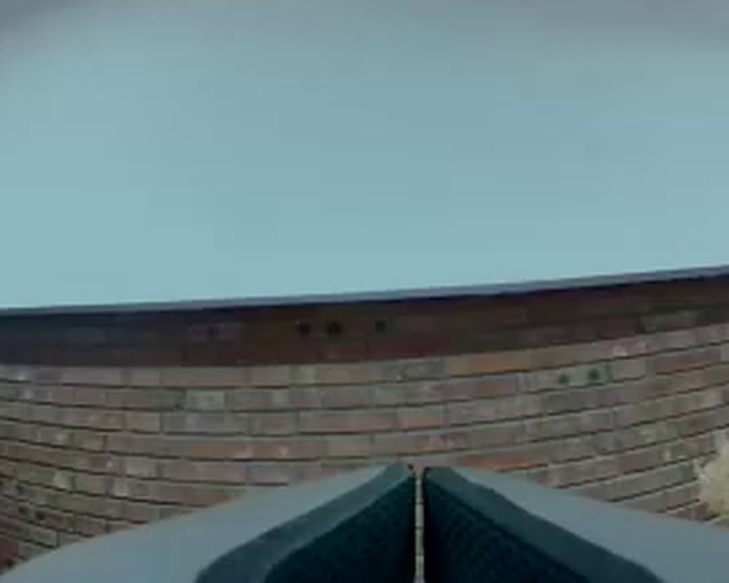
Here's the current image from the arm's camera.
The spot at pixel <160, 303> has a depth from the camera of 0.937 m.
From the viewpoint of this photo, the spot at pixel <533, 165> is 0.937 m away.
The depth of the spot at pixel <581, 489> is 0.859 m.
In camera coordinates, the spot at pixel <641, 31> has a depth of 1.042 m.
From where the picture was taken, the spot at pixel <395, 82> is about 1.034 m away.
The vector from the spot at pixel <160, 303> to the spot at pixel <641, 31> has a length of 1.689 m.
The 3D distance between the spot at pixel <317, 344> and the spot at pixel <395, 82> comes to 0.733 m.
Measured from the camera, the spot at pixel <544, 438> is 0.902 m away.
